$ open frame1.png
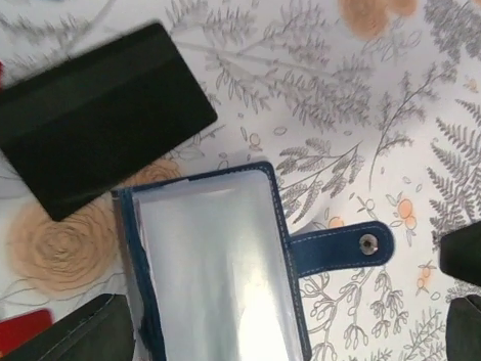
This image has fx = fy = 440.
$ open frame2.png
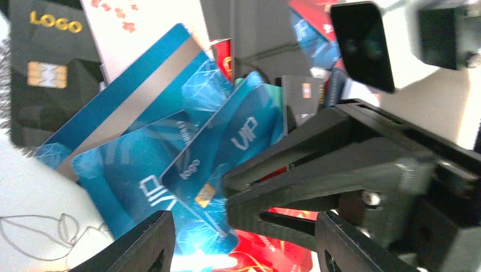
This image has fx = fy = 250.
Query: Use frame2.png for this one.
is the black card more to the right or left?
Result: left
